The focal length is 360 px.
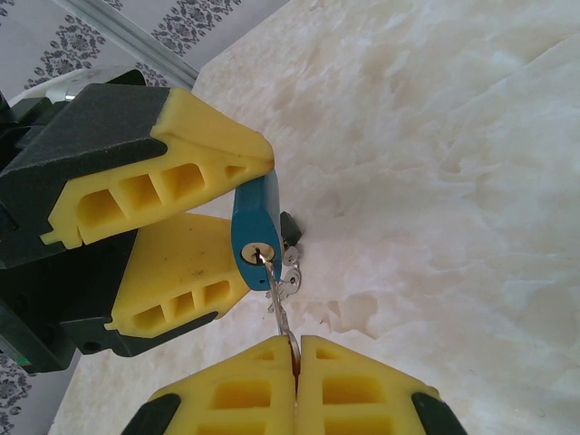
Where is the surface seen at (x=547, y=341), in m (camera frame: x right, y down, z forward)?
(0.110, 0.051, 0.150)

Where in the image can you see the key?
[275, 303]

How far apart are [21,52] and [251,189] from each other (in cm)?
71.9

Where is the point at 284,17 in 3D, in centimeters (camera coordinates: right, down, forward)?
(-0.9, -29.5, 51.3)

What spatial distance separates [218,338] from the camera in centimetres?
32.1

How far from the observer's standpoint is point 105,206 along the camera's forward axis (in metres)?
0.098

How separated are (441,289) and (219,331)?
0.680 feet

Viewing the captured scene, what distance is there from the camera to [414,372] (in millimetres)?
185

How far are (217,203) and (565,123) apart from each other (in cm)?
34.2

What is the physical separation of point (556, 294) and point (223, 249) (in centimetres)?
14.5

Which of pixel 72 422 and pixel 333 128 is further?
pixel 72 422

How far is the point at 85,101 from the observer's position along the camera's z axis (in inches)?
4.26

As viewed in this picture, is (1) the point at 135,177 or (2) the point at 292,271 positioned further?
(2) the point at 292,271

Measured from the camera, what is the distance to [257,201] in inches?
4.11

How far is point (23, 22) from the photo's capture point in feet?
1.978

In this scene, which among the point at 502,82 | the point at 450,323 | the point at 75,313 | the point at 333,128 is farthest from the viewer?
the point at 333,128

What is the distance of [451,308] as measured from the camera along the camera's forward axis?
0.606ft

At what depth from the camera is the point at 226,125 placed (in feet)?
0.365
